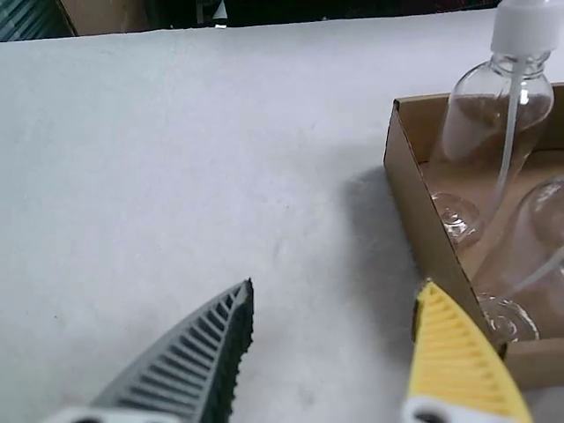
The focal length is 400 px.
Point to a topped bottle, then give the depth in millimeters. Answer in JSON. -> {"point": [489, 115], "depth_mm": 183}
